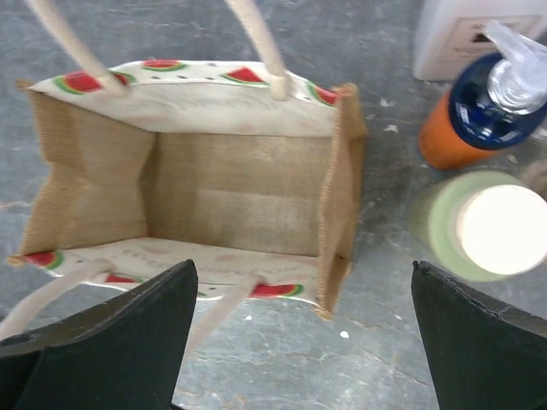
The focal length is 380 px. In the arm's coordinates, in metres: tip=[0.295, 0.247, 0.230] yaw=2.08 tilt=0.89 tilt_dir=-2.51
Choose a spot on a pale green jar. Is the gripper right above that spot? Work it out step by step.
Pale green jar: pixel (490, 230)
Where the gripper would land: (322, 260)
Error right in the picture ≈ 0.090 m
Error up in the picture ≈ 0.017 m
Picture right, in the arm's axes = (cos(yaw), sin(yaw)) = (cos(2.08), sin(2.08)) = (-0.487, 0.873)
Picture up, in the arm's axes = (-sin(yaw), cos(yaw)) = (-0.873, -0.487)
Move = error right × picture right + error up × picture up = 0.090 × (-0.487, 0.873) + 0.017 × (-0.873, -0.487) = (-0.059, 0.070) m
Goal = tip + move = (0.295, 0.247) + (-0.059, 0.070) = (0.236, 0.317) m
Distance to move = √((-0.059)² + 0.070²) = 0.092 m
Lined up (within 0.02 m)? 0.092 ≥ 0.02, so no
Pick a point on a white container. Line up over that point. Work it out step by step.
White container: pixel (471, 39)
Where the gripper would land: (322, 260)
Error right in the picture ≈ 0.098 m
Error up in the picture ≈ 0.148 m
Picture right, in the arm's axes = (cos(yaw), sin(yaw)) = (cos(2.08), sin(2.08)) = (-0.487, 0.873)
Picture up, in the arm's axes = (-sin(yaw), cos(yaw)) = (-0.873, -0.487)
Move = error right × picture right + error up × picture up = 0.098 × (-0.487, 0.873) + 0.148 × (-0.873, -0.487) = (-0.177, 0.013) m
Goal = tip + move = (0.295, 0.247) + (-0.177, 0.013) = (0.118, 0.260) m
Distance to move = √((-0.177)² + 0.013²) = 0.177 m
Lined up to begin with (within 0.02 m)? 0.177 ≥ 0.02, so no
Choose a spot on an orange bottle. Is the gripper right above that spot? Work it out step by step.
Orange bottle: pixel (471, 119)
Where the gripper would land: (322, 260)
Error right in the picture ≈ 0.083 m
Error up in the picture ≈ 0.079 m
Picture right, in the arm's axes = (cos(yaw), sin(yaw)) = (cos(2.08), sin(2.08)) = (-0.487, 0.873)
Picture up, in the arm's axes = (-sin(yaw), cos(yaw)) = (-0.873, -0.487)
Move = error right × picture right + error up × picture up = 0.083 × (-0.487, 0.873) + 0.079 × (-0.873, -0.487) = (-0.109, 0.034) m
Goal = tip + move = (0.295, 0.247) + (-0.109, 0.034) = (0.186, 0.281) m
Distance to move = √((-0.109)² + 0.034²) = 0.114 m
Lined up (within 0.02 m)? 0.114 ≥ 0.02, so no
